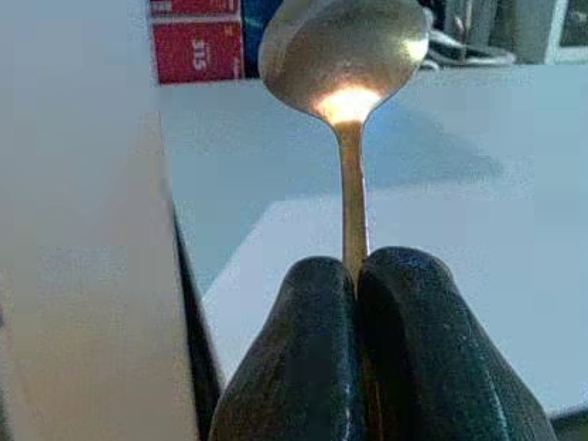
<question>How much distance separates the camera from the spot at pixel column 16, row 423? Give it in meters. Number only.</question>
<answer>0.343</answer>
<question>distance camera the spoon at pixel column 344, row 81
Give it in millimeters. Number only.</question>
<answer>133</answer>
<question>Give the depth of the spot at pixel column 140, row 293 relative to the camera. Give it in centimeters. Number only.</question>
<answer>31.7</answer>
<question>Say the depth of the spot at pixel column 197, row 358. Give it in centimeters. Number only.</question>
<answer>35.2</answer>
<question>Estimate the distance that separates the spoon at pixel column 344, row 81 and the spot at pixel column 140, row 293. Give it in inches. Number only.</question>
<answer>8.6</answer>
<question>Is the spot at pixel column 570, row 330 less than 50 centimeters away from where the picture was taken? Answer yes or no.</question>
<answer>Yes.</answer>
